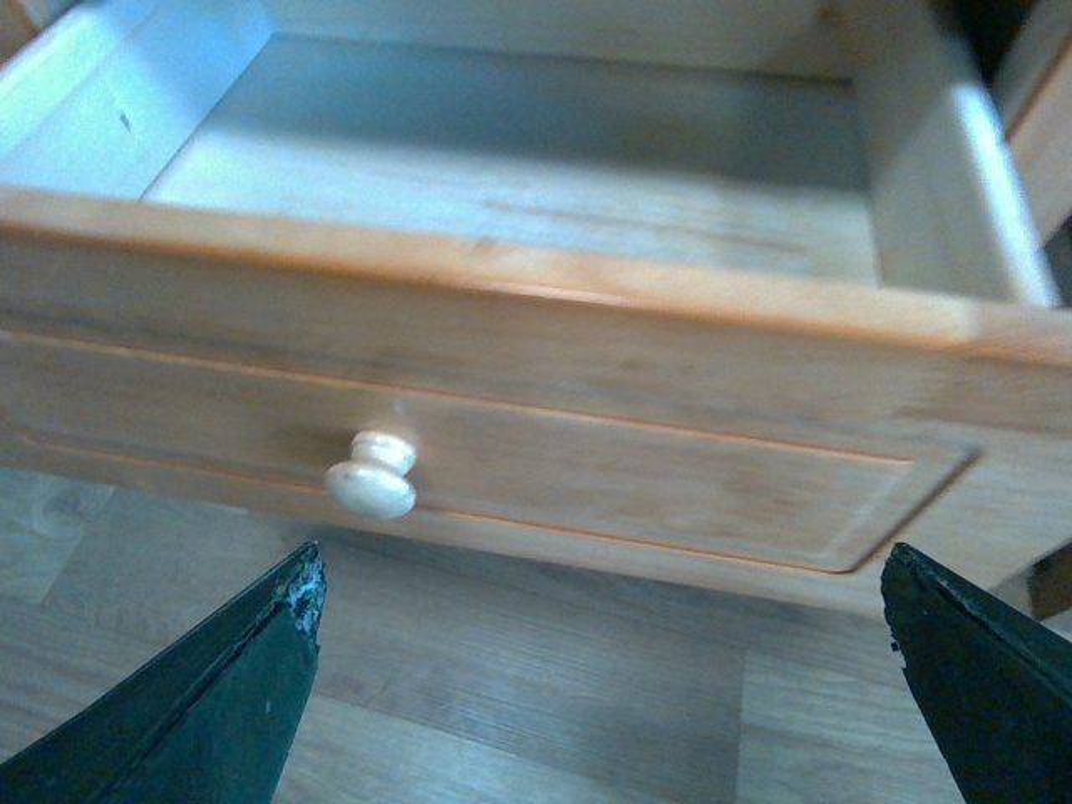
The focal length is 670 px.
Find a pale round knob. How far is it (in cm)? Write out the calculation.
Pixel: (365, 484)
Edges: (369, 516), (372, 431)
Apparent span = sqrt((372 - 369)**2 + (516 - 431)**2) = 85 px
Real span ~ 2.3 cm
Distance = focal length * real span / apparent span = 670 * 2.3 / 85 = 18.1 cm
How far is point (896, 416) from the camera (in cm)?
14.0
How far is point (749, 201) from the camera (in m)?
0.307
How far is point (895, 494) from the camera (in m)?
0.165
